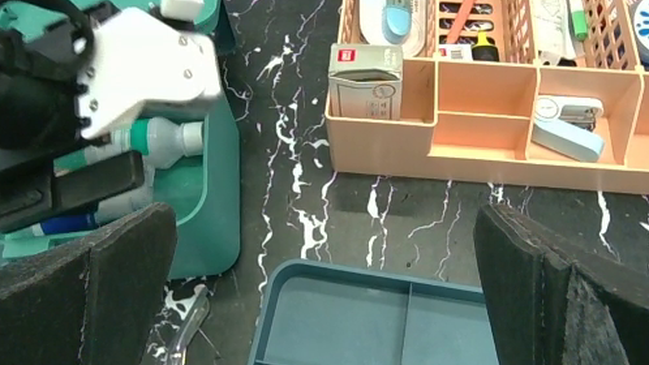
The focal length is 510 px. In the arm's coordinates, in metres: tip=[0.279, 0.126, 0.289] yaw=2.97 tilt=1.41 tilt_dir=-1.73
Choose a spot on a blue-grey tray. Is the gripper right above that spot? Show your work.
Blue-grey tray: at (377, 359)
Spot straight below the gripper: (358, 359)
Error right in the image: about 0.014 m
Error up in the image: about -0.001 m
Image right, in the arm's axes = (cos(yaw), sin(yaw)) = (cos(2.97), sin(2.97)) = (-0.985, 0.171)
Image up, in the arm's axes = (-sin(yaw), cos(yaw)) = (-0.171, -0.985)
Move = error right * image right + error up * image up = 0.014 * (-0.985, 0.171) + (-0.001) * (-0.171, -0.985) = (-0.014, 0.003) m
Goal = tip + move = (0.279, 0.126) + (-0.014, 0.003) = (0.265, 0.129) m
Length of the move = sqrt((-0.014)^2 + 0.003^2) = 0.014 m
Lined up (within 0.02 m)? 0.014 < 0.02, so yes
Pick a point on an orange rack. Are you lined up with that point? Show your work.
Orange rack: at (520, 125)
Spot straight below the gripper: (358, 359)
Error right in the image: about 0.138 m
Error up in the image: about 0.169 m
Image right, in the arm's axes = (cos(yaw), sin(yaw)) = (cos(2.97), sin(2.97)) = (-0.985, 0.171)
Image up, in the arm's axes = (-sin(yaw), cos(yaw)) = (-0.171, -0.985)
Move = error right * image right + error up * image up = 0.138 * (-0.985, 0.171) + 0.169 * (-0.171, -0.985) = (-0.165, -0.143) m
Goal = tip + move = (0.279, 0.126) + (-0.165, -0.143) = (0.114, -0.017) m
Length of the move = sqrt((-0.165)^2 + (-0.143)^2) = 0.218 m
Lined up (within 0.02 m)? 0.218 >= 0.02, so no
